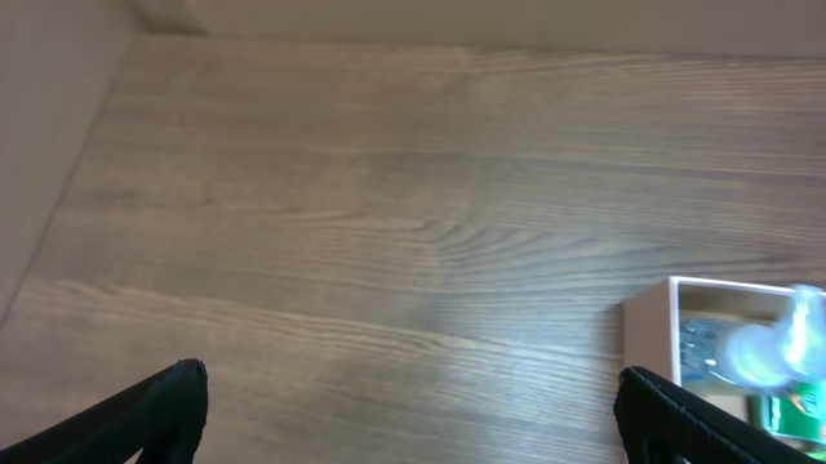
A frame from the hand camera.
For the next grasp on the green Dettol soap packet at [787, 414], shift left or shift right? right
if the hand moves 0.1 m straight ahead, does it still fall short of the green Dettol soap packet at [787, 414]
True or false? true
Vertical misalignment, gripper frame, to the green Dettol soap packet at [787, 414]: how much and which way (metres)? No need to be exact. 0.22 m down
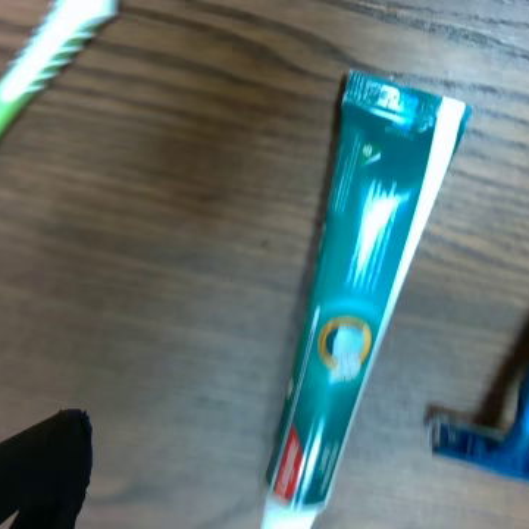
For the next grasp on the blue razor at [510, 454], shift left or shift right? right
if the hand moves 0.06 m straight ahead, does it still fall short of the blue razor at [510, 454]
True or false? false
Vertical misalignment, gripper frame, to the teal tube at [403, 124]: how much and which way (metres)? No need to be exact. 0.05 m up
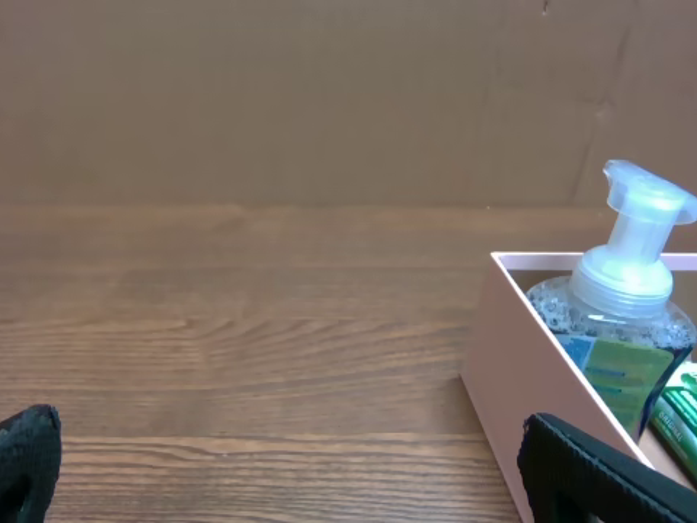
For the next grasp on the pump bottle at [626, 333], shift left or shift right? right
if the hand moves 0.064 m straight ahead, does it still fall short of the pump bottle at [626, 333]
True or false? true
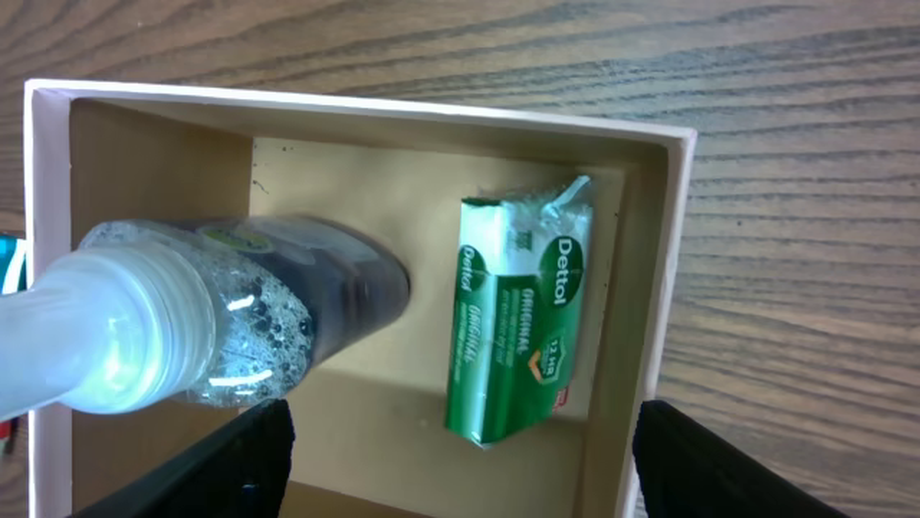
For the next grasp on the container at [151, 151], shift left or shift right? left
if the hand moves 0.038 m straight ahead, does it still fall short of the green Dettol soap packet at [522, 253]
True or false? true
